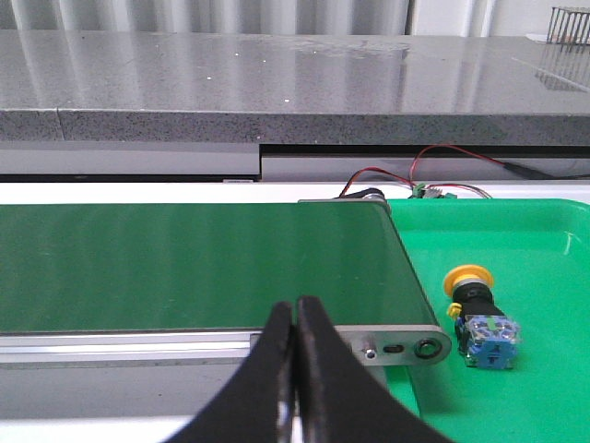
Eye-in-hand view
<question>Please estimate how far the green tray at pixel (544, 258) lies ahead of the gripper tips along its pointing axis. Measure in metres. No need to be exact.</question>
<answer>Approx. 0.30 m.</answer>
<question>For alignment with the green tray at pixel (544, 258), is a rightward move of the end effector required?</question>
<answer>Yep</answer>
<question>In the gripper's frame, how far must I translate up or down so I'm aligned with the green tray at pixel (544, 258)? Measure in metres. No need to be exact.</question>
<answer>0.12 m down.</answer>
